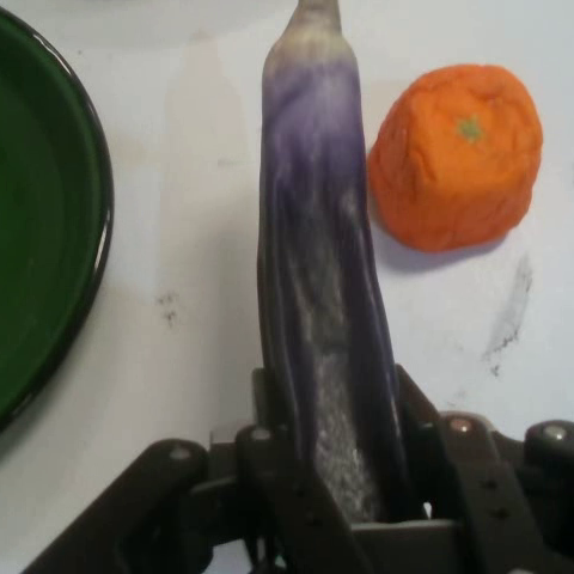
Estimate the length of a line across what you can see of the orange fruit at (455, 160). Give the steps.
Real size ≈ 7.0 cm
Edges: (455, 65), (455, 251)
Size in the image = 251 - 65 = 186 px
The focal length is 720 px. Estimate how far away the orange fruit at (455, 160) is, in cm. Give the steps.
Depth = focal length * real size / size in the image = 720 * 7.0 / 186 = 27.1 cm
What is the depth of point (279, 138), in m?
0.192
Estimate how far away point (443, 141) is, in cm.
25.3
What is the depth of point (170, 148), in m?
0.311
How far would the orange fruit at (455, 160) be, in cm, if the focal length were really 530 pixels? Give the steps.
Depth = focal length * real size / size in the image = 530 * 7.0 / 186 = 19.9 cm
